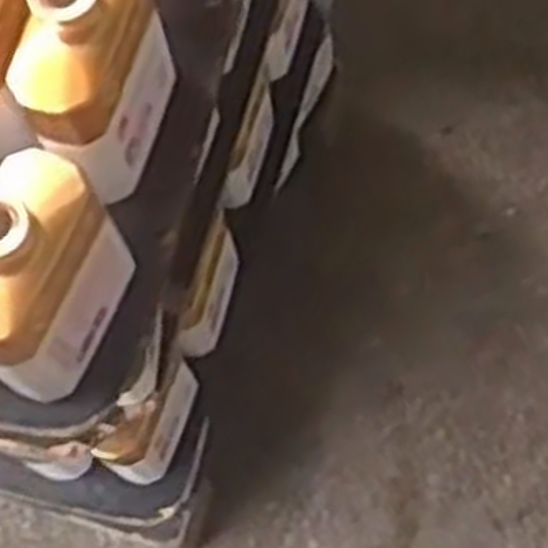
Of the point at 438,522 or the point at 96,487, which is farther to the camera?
the point at 438,522

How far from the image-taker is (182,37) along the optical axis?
859 millimetres

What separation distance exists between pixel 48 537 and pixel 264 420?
0.299 metres

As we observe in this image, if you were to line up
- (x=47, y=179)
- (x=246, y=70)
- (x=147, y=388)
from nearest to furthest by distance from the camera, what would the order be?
1. (x=47, y=179)
2. (x=147, y=388)
3. (x=246, y=70)

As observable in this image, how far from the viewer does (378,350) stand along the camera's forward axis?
4.792 ft

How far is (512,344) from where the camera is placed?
1.461m

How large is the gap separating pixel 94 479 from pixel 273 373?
35.8 centimetres

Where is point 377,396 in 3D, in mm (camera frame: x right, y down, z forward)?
(128, 152, 1444)

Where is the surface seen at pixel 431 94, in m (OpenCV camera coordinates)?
(0.213, -0.242, 1.578)

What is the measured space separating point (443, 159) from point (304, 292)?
274 mm

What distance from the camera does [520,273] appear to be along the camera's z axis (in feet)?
4.945

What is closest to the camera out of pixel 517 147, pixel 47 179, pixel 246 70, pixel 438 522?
pixel 47 179

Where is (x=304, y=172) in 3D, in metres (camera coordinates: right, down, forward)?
(0.039, -0.130, 1.502)

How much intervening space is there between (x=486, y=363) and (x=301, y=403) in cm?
23.7

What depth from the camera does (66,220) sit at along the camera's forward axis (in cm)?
65.4

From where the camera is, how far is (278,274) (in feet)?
4.824

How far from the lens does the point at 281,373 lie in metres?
1.447

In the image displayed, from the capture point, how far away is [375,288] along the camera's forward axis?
1484mm

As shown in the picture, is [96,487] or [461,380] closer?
[96,487]

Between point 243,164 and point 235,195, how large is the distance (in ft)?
0.112

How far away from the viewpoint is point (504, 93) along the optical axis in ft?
5.175

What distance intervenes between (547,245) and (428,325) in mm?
208
